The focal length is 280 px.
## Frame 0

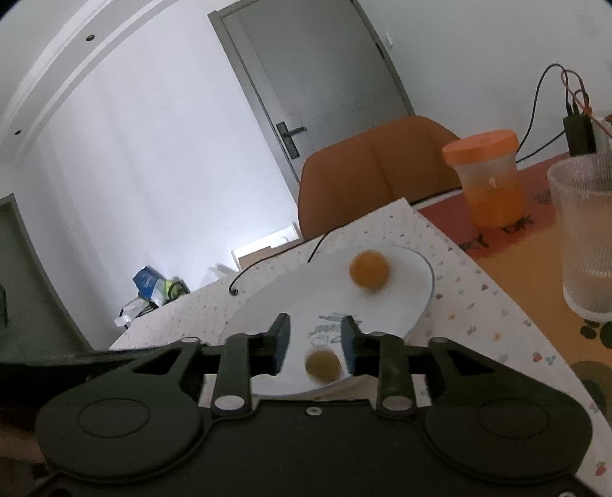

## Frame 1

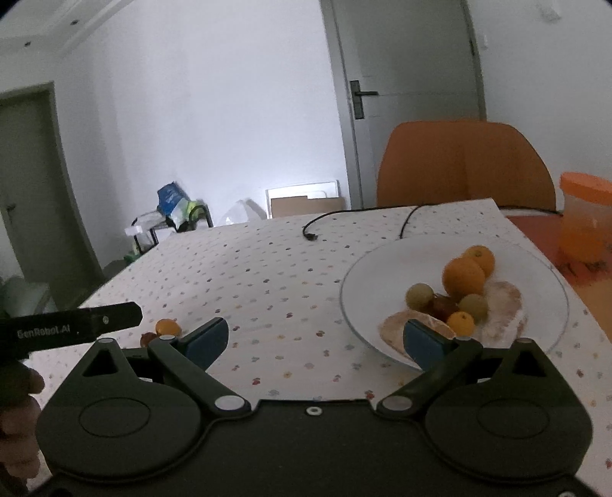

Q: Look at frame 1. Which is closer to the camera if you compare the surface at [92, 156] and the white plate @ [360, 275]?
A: The white plate @ [360, 275]
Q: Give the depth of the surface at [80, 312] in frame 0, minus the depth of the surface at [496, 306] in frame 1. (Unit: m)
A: 1.833 meters
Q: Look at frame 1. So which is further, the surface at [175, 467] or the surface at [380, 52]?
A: The surface at [380, 52]
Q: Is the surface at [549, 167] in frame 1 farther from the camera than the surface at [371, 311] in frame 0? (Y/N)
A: Y
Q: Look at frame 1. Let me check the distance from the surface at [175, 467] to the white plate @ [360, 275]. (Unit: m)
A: 0.240 meters
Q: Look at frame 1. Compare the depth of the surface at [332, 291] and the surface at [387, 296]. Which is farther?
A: The surface at [332, 291]
